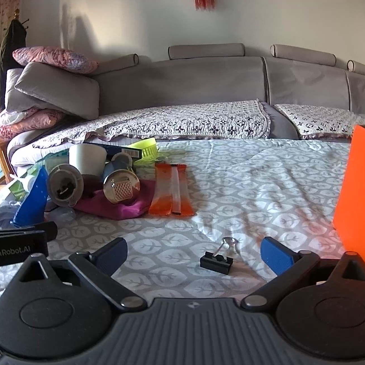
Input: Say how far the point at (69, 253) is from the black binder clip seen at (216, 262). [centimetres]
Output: ~11.2 centimetres
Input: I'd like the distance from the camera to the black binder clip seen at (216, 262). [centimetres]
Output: ~11.6 centimetres
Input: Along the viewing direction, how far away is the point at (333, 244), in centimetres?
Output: ~11.3 centimetres
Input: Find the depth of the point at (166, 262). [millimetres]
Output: ~126 millimetres
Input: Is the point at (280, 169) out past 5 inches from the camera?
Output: Yes
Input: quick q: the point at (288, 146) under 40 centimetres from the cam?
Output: Yes
